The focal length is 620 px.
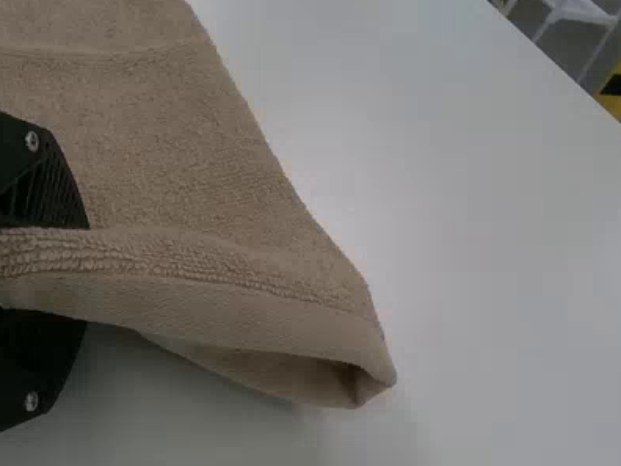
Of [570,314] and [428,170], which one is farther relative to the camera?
[428,170]

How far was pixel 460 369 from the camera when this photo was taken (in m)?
0.249

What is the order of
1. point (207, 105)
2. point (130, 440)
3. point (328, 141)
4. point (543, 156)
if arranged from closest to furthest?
point (130, 440) → point (207, 105) → point (328, 141) → point (543, 156)

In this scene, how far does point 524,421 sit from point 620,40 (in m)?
2.215

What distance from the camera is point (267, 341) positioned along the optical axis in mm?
183

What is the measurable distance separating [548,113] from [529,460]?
0.303 metres

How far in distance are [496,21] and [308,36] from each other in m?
0.226

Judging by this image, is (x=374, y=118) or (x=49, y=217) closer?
(x=49, y=217)

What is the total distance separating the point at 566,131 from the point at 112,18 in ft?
1.029

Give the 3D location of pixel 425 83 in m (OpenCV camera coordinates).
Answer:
(0.078, -0.102, 0.430)

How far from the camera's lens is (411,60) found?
44.9cm

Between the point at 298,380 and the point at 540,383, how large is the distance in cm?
11.3

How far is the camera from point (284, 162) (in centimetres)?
31.3

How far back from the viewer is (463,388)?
0.791ft

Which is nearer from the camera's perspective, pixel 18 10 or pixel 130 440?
pixel 130 440

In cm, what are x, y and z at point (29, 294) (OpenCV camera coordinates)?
(-6.7, 1.5, 14.4)

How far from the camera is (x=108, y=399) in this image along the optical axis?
19.1 centimetres

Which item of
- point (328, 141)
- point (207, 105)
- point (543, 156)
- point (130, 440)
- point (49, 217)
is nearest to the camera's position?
point (49, 217)

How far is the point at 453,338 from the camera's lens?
26.0 centimetres

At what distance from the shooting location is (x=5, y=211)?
147mm

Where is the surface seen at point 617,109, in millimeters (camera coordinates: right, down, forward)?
(1067, -431, 2187)

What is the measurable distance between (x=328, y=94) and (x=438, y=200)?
0.319 feet

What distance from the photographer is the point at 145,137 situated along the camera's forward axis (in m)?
0.270
